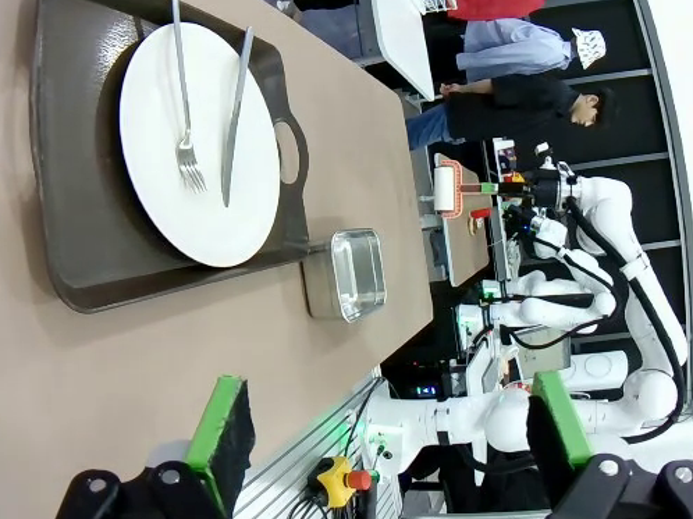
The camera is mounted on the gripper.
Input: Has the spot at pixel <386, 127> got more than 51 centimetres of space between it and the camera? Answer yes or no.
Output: yes
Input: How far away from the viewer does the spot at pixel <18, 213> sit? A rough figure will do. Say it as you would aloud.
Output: thirty-one centimetres
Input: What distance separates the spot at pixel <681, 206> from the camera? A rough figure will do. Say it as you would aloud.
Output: three hundred ninety-two centimetres
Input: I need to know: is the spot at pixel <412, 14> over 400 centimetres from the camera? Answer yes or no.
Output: no
